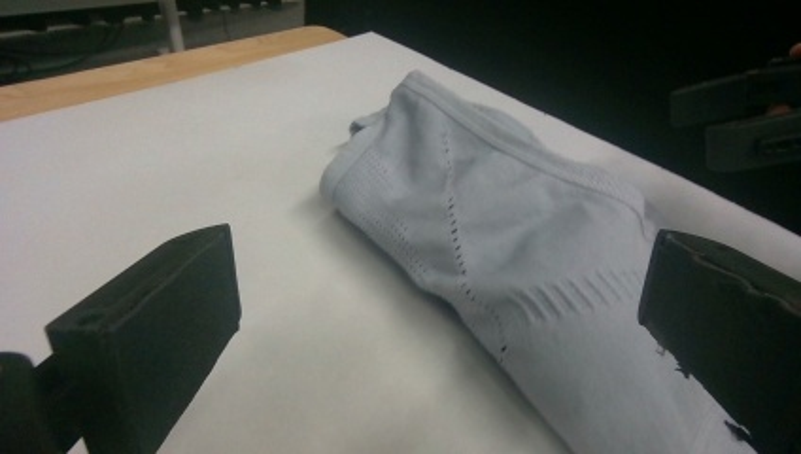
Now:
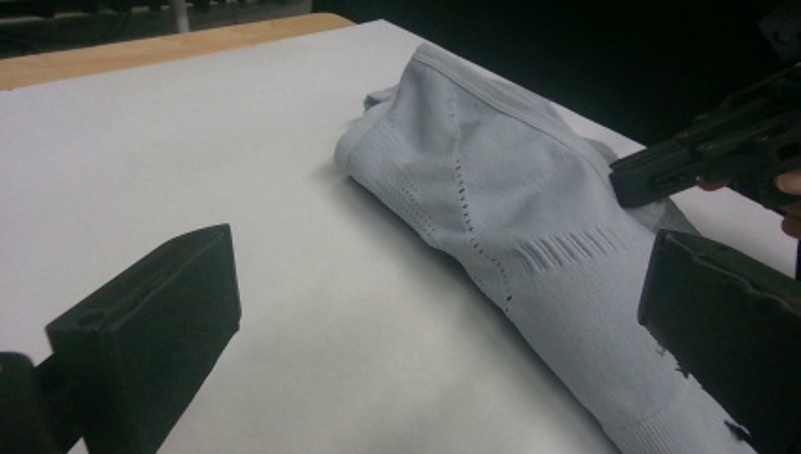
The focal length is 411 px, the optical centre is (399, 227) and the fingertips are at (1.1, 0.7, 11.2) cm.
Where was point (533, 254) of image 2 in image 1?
[529, 303]
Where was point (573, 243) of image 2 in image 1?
[572, 291]
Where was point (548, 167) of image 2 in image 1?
[547, 207]
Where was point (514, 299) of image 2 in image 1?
[509, 351]
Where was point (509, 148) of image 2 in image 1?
[505, 187]
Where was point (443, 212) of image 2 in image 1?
[434, 254]
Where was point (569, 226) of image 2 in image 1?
[568, 271]
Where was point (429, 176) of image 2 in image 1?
[420, 214]
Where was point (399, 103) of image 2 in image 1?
[388, 132]
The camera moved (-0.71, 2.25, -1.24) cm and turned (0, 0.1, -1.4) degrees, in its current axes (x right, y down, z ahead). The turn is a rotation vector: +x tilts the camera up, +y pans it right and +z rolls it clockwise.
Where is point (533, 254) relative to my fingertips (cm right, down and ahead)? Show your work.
Match in image 1: (529, 303)
Lens distortion: small
Corrected for the turn = (529, 303) rotated by (0, -0.1, 1.4) degrees = (526, 306)
Parallax in y = 306 - 254 = 52 px
Pixels from centre = 306 - 227 = 79 px
Depth = (focal length * move down - pixels from centre * move ahead) / parallax = (411 * 2.25 - 79 * (-1.24)) / 52 = (924.75 - (-97.96)) / 52 = 1022.71 / 52 = 19.7 cm
Right of the camera = (x - centre x) * depth / focal length = (533 - 399) * 19.7 / 411 = 6.4 cm
Down from the camera = (y - centre y) * depth / focal length = (254 - 227) * 19.7 / 411 = 1.3 cm
From the fingertips = (right, down, depth) - fingertips = (6.4, 1.3, 19.7) - (1.1, 0.7, 11.2) = (5.3, 0.6, 8.5) cm
Is that point where the fingertips would close? no
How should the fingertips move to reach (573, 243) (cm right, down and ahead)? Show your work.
Match in image 1: (572, 291)
Lens distortion: small
Corrected for the turn = (572, 291) rotated by (0, -0.1, 1.4) degrees = (570, 295)
Parallax in y = 295 - 243 = 52 px
Pixels from centre = 295 - 227 = 68 px
Depth = (focal length * move down - pixels from centre * move ahead) / parallax = (411 * 2.25 - 68 * (-1.24)) / 52 = (924.75 - (-84.32)) / 52 = 1009.07 / 52 = 19.4 cm
Right of the camera = (x - centre x) * depth / focal length = (573 - 399) * 19.4 / 411 = 8.2 cm
Down from the camera = (y - centre y) * depth / focal length = (243 - 227) * 19.4 / 411 = 0.8 cm
From the fingertips = (right, down, depth) - fingertips = (8.2, 0.8, 19.4) - (1.1, 0.7, 11.2) = (7.1, 0.1, 8.2) cm
Is that point where the fingertips would close? no
